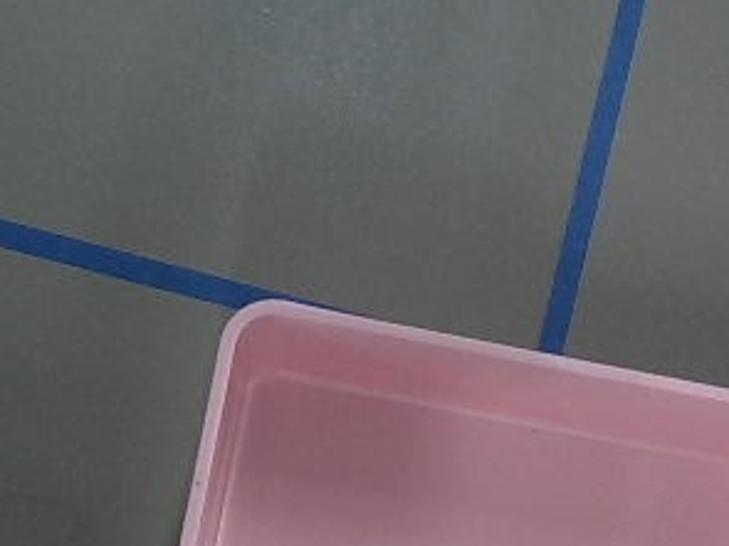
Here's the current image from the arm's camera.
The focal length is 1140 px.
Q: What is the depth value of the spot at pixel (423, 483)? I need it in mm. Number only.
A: 419
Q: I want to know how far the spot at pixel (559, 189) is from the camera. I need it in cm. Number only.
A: 44.8
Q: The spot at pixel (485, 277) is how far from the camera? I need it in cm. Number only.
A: 43.8
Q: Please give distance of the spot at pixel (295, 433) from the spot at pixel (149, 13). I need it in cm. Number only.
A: 16.8
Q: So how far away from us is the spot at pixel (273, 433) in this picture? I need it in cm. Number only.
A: 41.5
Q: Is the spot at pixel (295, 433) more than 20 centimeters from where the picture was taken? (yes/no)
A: yes
